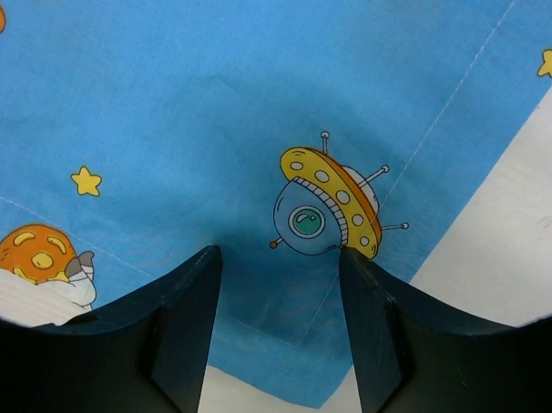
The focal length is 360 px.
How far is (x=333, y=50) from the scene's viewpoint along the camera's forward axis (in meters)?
0.126

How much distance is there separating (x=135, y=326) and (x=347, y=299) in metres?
0.080

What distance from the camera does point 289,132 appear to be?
0.135 meters

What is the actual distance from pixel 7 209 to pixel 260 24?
4.98 inches

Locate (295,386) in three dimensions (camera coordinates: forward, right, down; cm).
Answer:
(16.9, 0.9, 8.5)

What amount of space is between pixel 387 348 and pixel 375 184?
74 millimetres

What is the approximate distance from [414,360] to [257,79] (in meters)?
0.104

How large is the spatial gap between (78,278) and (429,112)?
0.523ft

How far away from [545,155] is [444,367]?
0.121 meters

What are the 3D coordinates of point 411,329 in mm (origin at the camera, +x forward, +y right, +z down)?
(66, 25, 23)

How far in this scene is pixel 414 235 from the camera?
145mm

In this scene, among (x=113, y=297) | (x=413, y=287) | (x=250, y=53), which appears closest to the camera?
(x=413, y=287)

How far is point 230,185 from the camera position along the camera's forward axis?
5.56 inches

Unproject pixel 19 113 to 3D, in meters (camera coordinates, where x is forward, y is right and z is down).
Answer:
(0.136, -0.098, -0.036)

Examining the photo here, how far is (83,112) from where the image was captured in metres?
0.135

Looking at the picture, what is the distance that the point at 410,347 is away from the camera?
65 millimetres

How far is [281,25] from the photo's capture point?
12.4 cm

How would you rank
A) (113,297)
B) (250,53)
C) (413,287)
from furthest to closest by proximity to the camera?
1. (113,297)
2. (250,53)
3. (413,287)

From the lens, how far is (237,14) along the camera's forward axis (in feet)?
0.404

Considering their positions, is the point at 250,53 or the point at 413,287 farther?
the point at 250,53

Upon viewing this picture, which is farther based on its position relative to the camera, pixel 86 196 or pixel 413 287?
pixel 86 196

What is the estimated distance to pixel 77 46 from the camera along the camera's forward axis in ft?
0.421
